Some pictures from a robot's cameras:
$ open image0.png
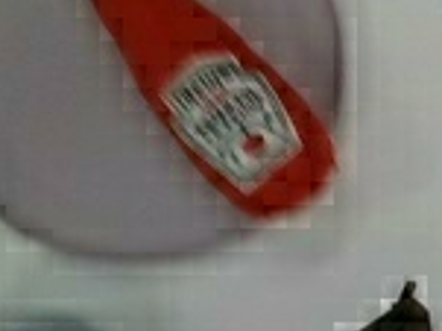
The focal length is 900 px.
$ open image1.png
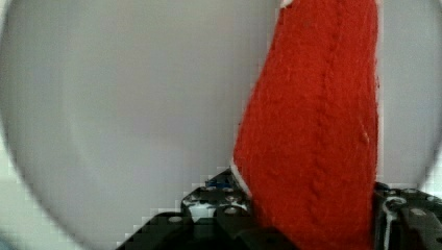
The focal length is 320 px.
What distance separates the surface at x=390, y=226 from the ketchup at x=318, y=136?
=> 46mm
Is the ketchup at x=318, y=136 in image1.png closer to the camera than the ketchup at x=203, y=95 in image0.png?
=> yes
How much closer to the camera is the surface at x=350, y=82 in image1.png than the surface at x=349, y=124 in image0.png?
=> 396mm
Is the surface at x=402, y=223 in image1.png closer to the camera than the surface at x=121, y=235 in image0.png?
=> yes
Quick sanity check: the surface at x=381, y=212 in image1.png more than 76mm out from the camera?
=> yes
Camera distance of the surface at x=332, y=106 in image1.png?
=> 150mm
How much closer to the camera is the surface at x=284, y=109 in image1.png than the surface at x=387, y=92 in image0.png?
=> 394mm
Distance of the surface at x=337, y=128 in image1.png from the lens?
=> 148mm
